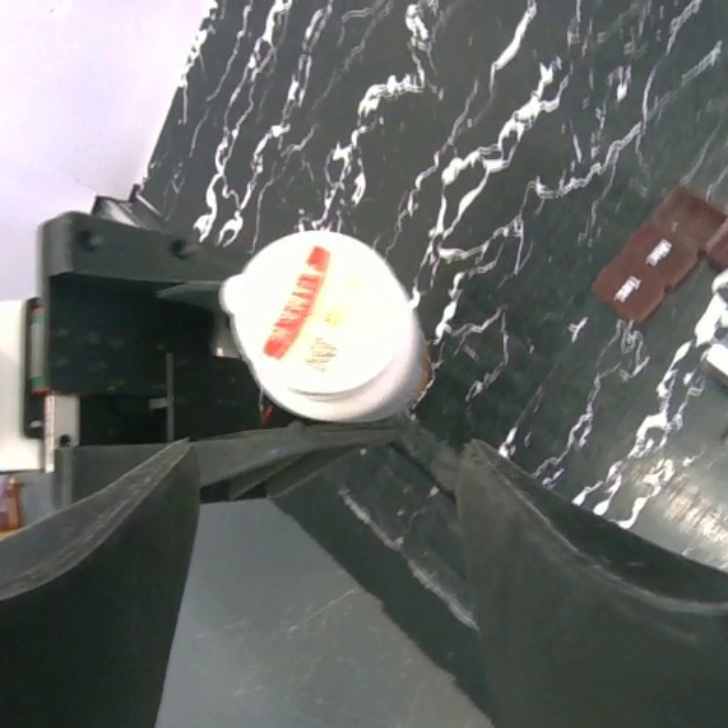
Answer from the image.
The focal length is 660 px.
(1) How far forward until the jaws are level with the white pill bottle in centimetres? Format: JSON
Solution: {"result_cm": 3.1}
